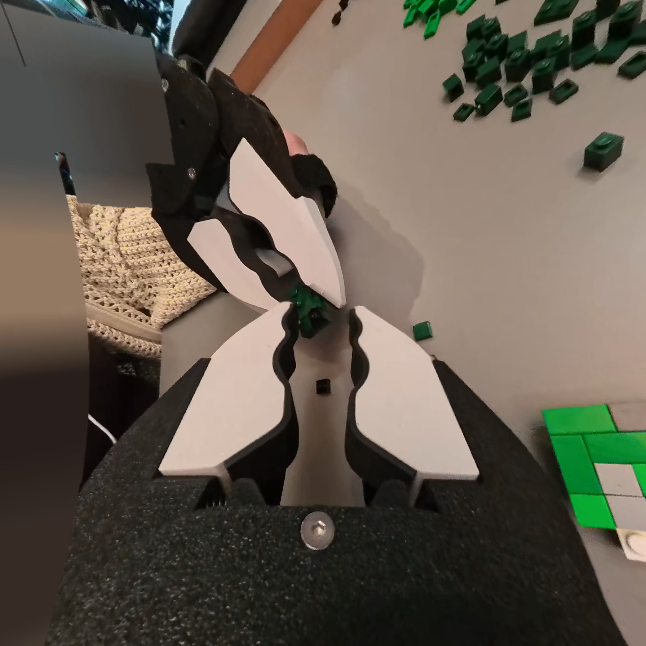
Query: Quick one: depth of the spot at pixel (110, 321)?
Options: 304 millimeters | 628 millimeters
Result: 304 millimeters
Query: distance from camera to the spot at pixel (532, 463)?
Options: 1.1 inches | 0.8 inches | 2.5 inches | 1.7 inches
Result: 2.5 inches
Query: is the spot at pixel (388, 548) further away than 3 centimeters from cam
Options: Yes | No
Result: Yes
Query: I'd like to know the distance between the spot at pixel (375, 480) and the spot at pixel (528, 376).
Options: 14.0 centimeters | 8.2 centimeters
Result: 8.2 centimeters
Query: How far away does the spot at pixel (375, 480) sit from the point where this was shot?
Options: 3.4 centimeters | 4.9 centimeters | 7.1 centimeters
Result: 7.1 centimeters
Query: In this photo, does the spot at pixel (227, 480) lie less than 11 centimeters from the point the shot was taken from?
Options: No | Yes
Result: Yes
